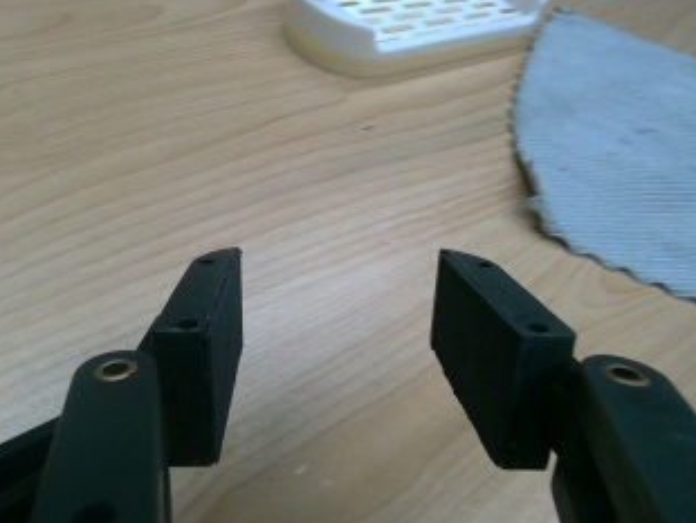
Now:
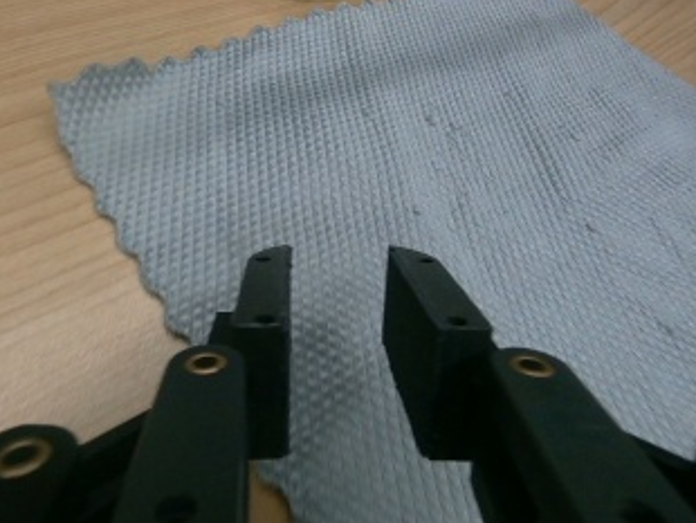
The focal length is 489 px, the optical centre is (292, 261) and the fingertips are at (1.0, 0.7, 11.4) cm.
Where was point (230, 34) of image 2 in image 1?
[299, 104]
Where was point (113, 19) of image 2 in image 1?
[201, 88]
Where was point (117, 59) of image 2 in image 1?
[209, 122]
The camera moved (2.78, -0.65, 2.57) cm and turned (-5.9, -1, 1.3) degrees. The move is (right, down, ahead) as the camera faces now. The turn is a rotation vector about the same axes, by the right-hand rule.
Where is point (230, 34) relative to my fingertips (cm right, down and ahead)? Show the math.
In image 1: (299, 104)
Lens distortion: small
Without the rotation = (299, 104) rotated by (5.9, 1, -1.3) degrees = (304, 46)
Shift in x = 304 - 230 = 74 px
Pixels from centre = 304 - 292 = 12 px
Depth = (focal length * move right - pixels from centre * move ahead) / shift = (489 * 2.78 - 12 * 2.57) / 74 = (1359.42 - 30.84) / 74 = 1328.58 / 74 = 18.0 cm
Right of the camera = (x - centre x) * depth / focal length = (230 - 292) * 18.0 / 489 = -2.3 cm
Down from the camera = (y - centre y) * depth / focal length = (34 - 261) * 18.0 / 489 = -8.4 cm
From the fingertips = (right, down, depth) - fingertips = (-2.3, -8.4, 18.0) - (1.0, 0.7, 11.4) = (-3.3, -9.1, 6.6) cm
Between the fingers? no
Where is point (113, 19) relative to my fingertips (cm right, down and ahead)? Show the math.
In image 1: (201, 88)
Lens distortion: small
Without the rotation = (201, 88) rotated by (5.9, 1, -1.3) degrees = (201, 32)
Shift in x = 201 - 113 = 88 px
Pixels from centre = 201 - 292 = -91 px
Depth = (focal length * move right - pixels from centre * move ahead) / shift = (489 * 2.78 - (-91) * 2.57) / 88 = (1359.42 - (-233.87)) / 88 = 1593.29 / 88 = 18.1 cm
Right of the camera = (x - centre x) * depth / focal length = (113 - 292) * 18.1 / 489 = -6.6 cm
Down from the camera = (y - centre y) * depth / focal length = (19 - 261) * 18.1 / 489 = -9.0 cm
From the fingertips = (right, down, depth) - fingertips = (-6.6, -9.0, 18.1) - (1.0, 0.7, 11.4) = (-7.6, -9.7, 6.7) cm
Between the fingers? no
